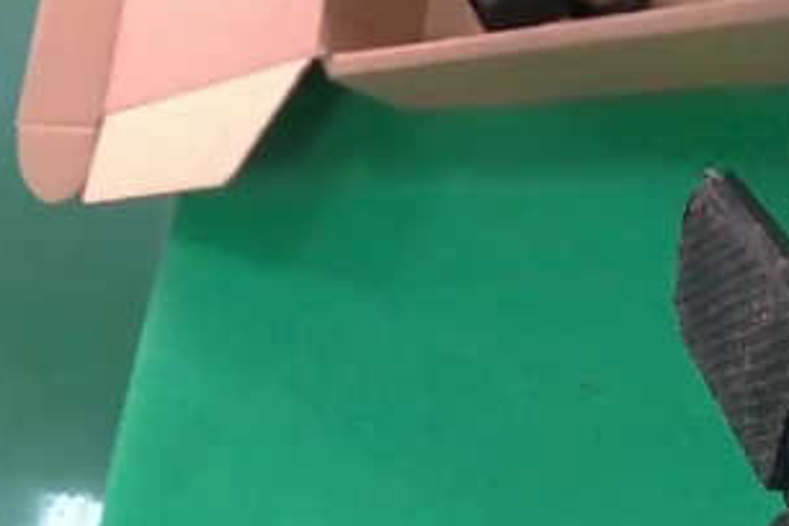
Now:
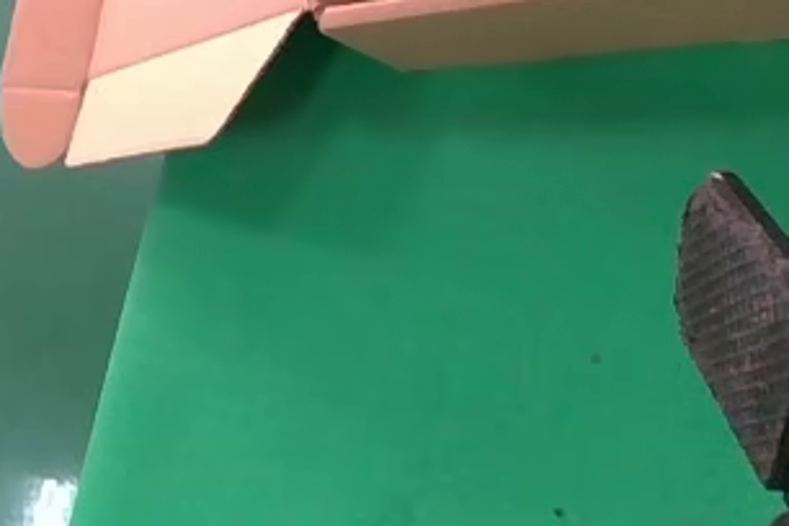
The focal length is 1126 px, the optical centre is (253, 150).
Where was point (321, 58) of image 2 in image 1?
[329, 103]
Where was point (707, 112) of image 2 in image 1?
[702, 154]
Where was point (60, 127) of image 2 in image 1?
[77, 163]
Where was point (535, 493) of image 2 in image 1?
[542, 520]
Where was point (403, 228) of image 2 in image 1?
[412, 263]
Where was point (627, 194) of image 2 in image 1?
[627, 233]
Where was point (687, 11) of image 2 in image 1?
[680, 61]
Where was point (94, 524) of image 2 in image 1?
out of view
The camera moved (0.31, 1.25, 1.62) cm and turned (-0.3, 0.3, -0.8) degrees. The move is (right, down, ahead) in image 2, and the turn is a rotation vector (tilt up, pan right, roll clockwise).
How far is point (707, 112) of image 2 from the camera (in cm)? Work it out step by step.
In image 1: (702, 154)
Lens distortion: small
Corrected for the turn = (702, 154) rotated by (0.3, -0.3, 0.8) degrees = (695, 154)
Shift in y = 154 - 112 = 42 px
Pixels from centre = 154 - 150 = 4 px
Depth = (focal length · move down - pixels from centre · move ahead) / shift = (1126 · 1.25 - 4 · 1.62) / 42 = (1407.5 - 6.48) / 42 = 1401.02 / 42 = 33.4 cm
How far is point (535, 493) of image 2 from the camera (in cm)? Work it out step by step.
In image 1: (542, 520)
Lens distortion: small
Corrected for the turn = (542, 520) rotated by (0.3, -0.3, 0.8) degrees = (530, 517)
Shift in y = 517 - 493 = 24 px
Pixels from centre = 517 - 150 = 367 px
Depth = (focal length · move down - pixels from centre · move ahead) / shift = (1126 · 1.25 - 367 · 1.62) / 24 = (1407.5 - 594.54) / 24 = 812.96 / 24 = 33.9 cm
